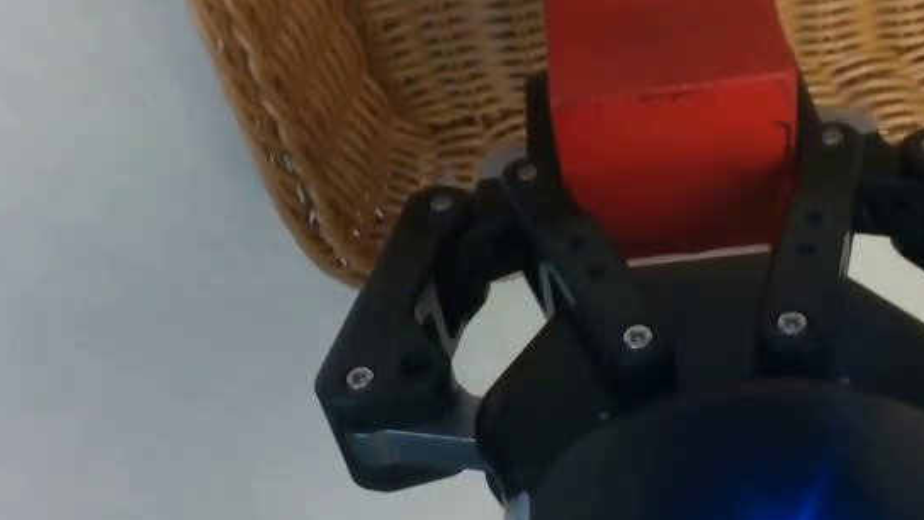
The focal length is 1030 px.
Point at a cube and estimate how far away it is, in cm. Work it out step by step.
Position in the image: (670, 102)
Edge pixels: (553, 125), (799, 93)
Span in pixels = sqrt((799 - 553)^2 + (125 - 93)^2) = 248 px
True span: about 4.1 cm
Depth = focal length * true span / span in pixels = 1030 * 4.1 / 248 = 17.0 cm
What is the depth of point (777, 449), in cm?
11.5
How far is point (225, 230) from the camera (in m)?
0.399
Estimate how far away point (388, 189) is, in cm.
34.3
